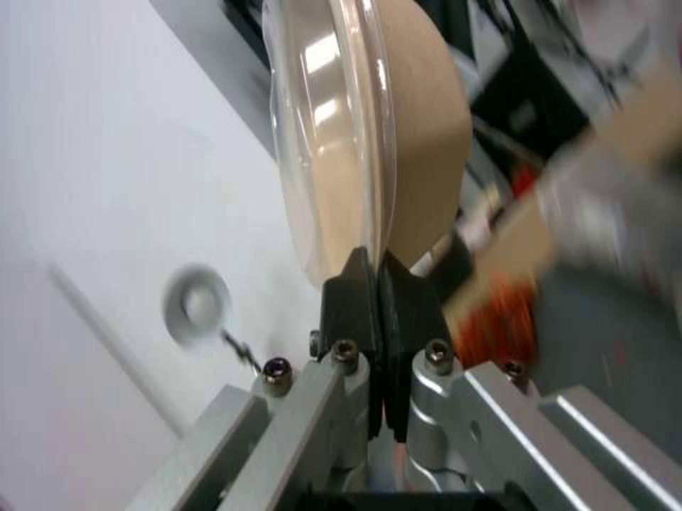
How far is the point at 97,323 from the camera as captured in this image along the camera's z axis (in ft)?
3.707

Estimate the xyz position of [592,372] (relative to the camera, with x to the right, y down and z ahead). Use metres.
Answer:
(0.234, 0.082, 0.318)

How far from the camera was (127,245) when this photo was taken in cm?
104.8

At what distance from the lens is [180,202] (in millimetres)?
974

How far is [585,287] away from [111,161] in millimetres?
1168

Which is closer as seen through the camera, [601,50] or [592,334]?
[592,334]

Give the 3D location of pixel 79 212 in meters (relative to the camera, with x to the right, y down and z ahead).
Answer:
(-0.822, -0.101, 1.058)

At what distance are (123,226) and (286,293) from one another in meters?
0.542

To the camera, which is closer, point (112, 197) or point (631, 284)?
point (631, 284)

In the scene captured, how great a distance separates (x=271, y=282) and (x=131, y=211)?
468mm

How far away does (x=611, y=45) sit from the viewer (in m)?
2.066

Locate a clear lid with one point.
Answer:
(320,142)

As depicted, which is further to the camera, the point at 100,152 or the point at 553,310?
the point at 100,152

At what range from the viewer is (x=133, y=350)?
3.701 feet

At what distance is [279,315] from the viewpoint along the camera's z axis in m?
0.979

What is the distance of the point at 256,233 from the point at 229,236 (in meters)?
0.090

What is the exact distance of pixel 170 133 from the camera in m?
0.941

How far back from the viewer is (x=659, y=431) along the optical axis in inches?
9.46
